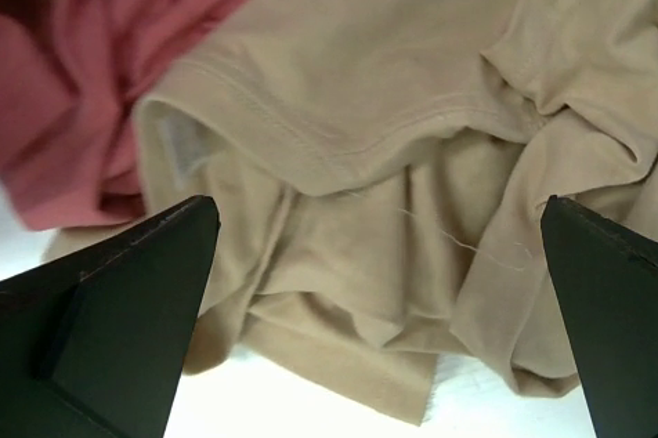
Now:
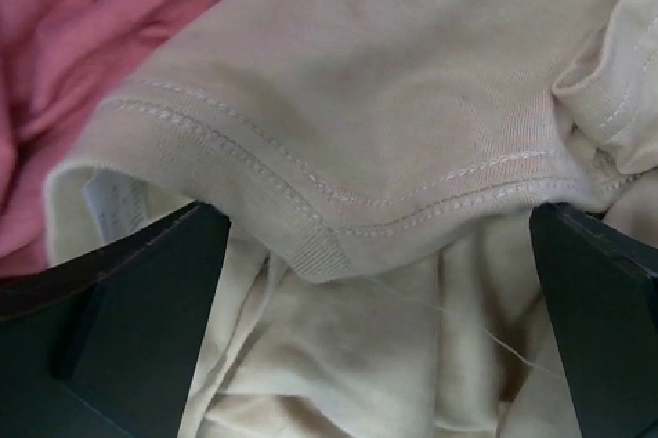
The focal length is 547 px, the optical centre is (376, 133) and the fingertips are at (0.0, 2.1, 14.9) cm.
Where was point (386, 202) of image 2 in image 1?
[360, 136]
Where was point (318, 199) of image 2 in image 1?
[311, 137]
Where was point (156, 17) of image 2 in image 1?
[211, 13]
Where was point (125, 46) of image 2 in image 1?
[190, 34]
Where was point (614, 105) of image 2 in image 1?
[524, 60]
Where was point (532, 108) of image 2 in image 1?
[464, 64]
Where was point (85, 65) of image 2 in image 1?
[165, 49]
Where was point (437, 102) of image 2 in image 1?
[396, 64]
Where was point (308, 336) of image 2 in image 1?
[317, 240]
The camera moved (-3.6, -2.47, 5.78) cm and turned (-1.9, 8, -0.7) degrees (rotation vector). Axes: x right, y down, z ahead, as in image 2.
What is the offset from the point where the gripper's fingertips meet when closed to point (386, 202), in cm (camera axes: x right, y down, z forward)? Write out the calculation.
Same point in image 1: (360, 136)
Lens distortion: small
Without the rotation = (360, 136) rotated by (1.9, -8, 0.7) degrees = (283, 117)
Shift in x = 283 − 386 = -103 px
Pixels from centre = 283 − 376 = -93 px
Depth = (focal length × move right − pixels from centre × move ahead) / shift = (547 × (-3.6) − (-93) × 5.78) / (-103) = (-1969.2 − (-537.54)) / (-103) = -1431.66 / (-103) = 13.9 cm
Right of the camera = (x − centre x) × depth / focal length = (386 − 376) × 13.9 / 547 = 0.3 cm
Down from the camera = (y − centre y) × depth / focal length = (202 − 133) × 13.9 / 547 = 1.8 cm
Offset = (right, down, depth) − fingertips = (0.3, 1.8, 13.9) − (0.0, 2.1, 14.9) = (0.3, -0.3, -1.0) cm
Would the fingertips close on that exact spot? yes
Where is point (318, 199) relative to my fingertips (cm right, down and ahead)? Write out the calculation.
Same point in image 1: (311, 137)
Lens distortion: small
Without the rotation = (311, 137) rotated by (1.9, -8, 0.7) degrees = (232, 117)
Shift in x = 232 − 318 = -86 px
Pixels from centre = 232 − 376 = -144 px
Depth = (focal length × move right − pixels from centre × move ahead) / shift = (547 × (-3.6) − (-144) × 5.78) / (-86) = (-1969.2 − (-832.32)) / (-86) = -1136.88 / (-86) = 13.2 cm
Right of the camera = (x − centre x) × depth / focal length = (318 − 376) × 13.2 / 547 = -1.4 cm
Down from the camera = (y − centre y) × depth / focal length = (199 − 133) × 13.2 / 547 = 1.6 cm
Offset = (right, down, depth) − fingertips = (-1.4, 1.6, 13.2) − (0.0, 2.1, 14.9) = (-1.4, -0.5, -1.7) cm
Would the fingertips close on that exact spot? maybe
